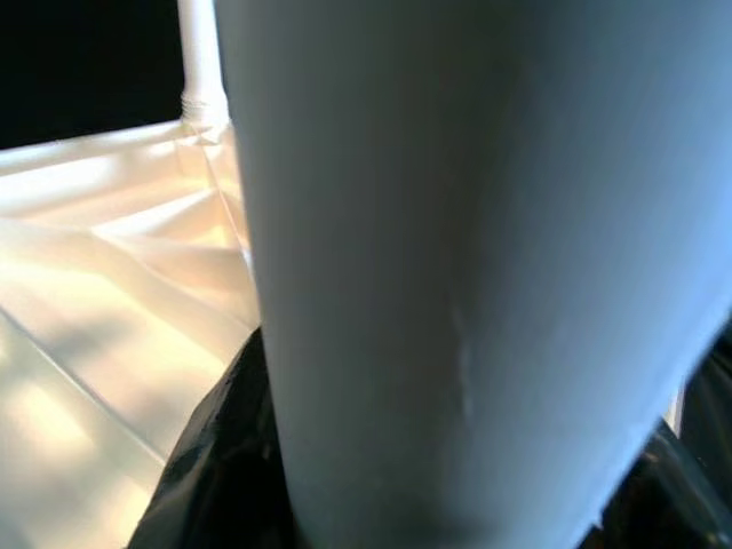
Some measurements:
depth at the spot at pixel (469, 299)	0.051 m
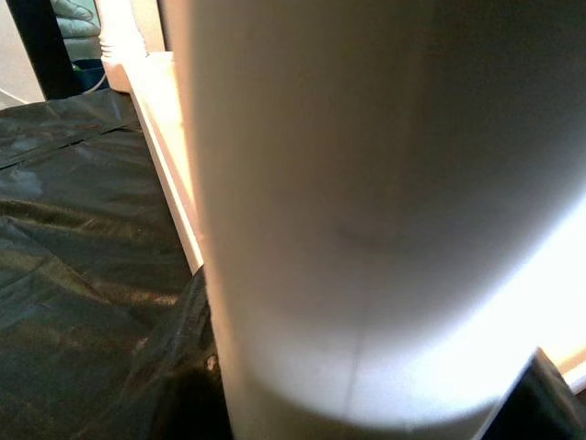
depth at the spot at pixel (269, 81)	0.052 m
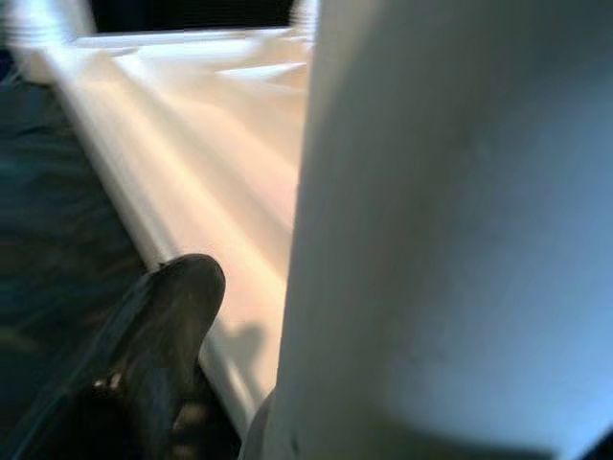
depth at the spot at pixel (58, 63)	0.333 m
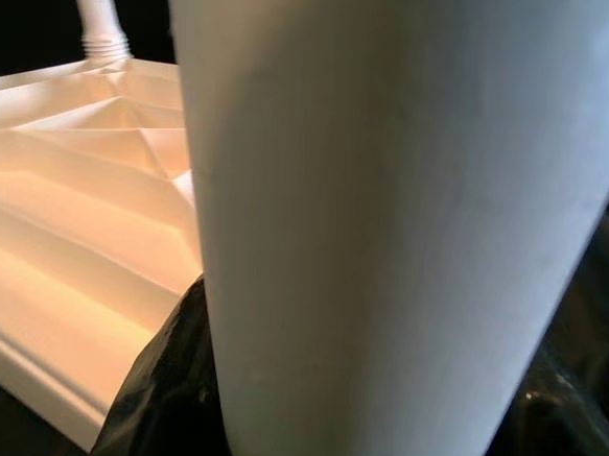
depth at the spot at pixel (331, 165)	0.049 m
